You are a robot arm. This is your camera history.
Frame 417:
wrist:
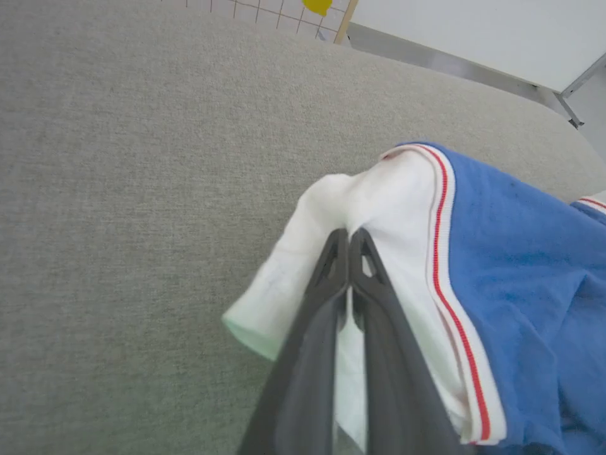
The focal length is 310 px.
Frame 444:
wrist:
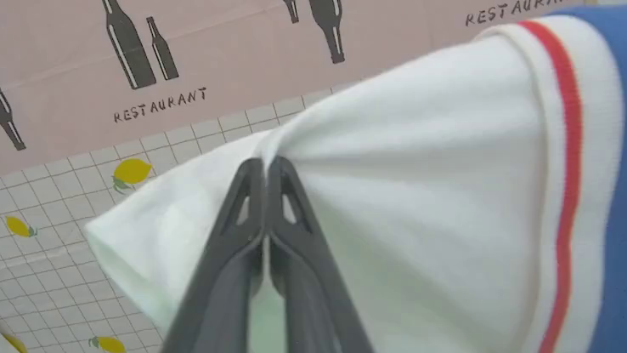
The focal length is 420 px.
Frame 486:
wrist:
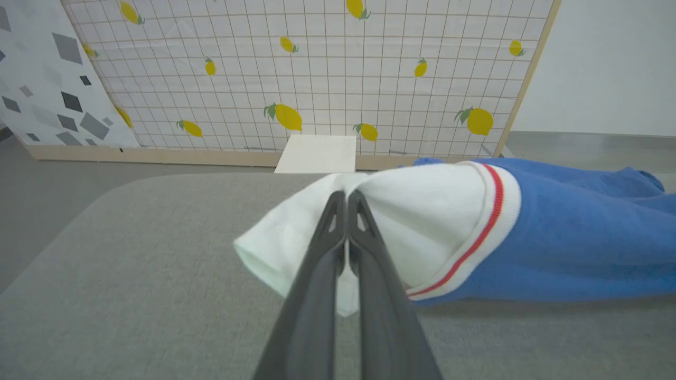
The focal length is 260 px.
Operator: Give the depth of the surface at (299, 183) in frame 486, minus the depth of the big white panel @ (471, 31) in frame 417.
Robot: -61.9 cm.
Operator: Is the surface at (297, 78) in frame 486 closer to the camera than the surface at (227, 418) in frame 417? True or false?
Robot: False.
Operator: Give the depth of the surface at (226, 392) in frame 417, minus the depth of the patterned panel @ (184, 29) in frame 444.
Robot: -48.0 cm.
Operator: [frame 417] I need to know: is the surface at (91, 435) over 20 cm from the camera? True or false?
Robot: False.
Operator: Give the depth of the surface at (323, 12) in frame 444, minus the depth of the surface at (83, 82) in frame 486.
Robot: -14.2 cm.
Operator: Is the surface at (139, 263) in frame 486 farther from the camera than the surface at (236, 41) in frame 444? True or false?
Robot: False.
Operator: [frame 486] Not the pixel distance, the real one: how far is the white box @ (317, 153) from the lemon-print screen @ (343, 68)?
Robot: 24.4 cm.
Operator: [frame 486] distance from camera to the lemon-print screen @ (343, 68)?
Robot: 69.5 cm.
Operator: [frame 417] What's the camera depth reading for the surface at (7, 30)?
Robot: 17.1 cm.
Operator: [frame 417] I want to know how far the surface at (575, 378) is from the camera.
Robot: 14.3 cm.
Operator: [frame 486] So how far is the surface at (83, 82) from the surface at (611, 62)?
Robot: 168.9 cm.
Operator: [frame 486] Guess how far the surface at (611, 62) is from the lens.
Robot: 79.4 cm.
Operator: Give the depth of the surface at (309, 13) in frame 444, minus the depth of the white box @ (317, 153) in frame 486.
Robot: -14.6 cm.
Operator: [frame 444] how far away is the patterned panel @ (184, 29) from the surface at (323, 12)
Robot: 21.4 cm.
